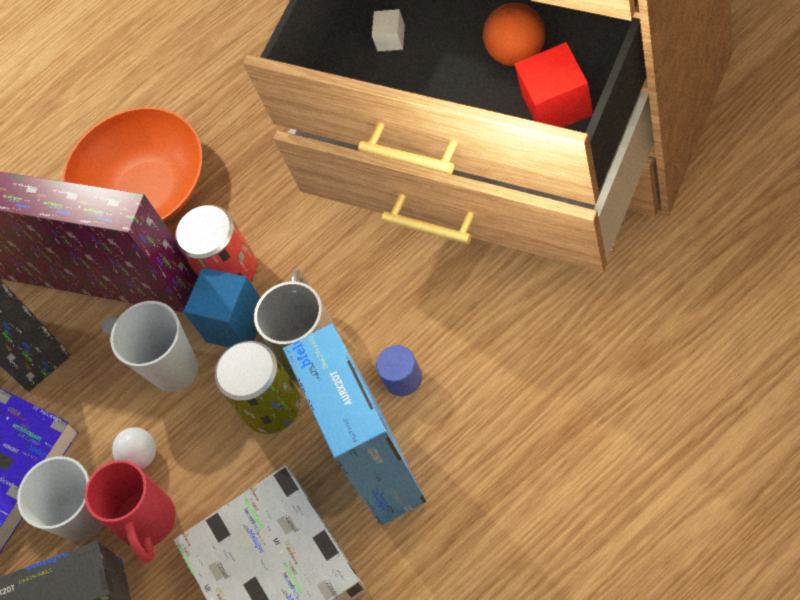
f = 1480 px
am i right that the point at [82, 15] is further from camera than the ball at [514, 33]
yep
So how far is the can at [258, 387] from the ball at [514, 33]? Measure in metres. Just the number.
0.48
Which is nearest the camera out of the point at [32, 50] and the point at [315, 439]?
point at [315, 439]
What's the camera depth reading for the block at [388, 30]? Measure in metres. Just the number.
1.63
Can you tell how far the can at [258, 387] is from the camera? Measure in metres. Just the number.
1.67
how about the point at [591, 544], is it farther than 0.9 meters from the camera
yep
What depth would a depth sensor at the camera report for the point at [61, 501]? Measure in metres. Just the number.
1.77
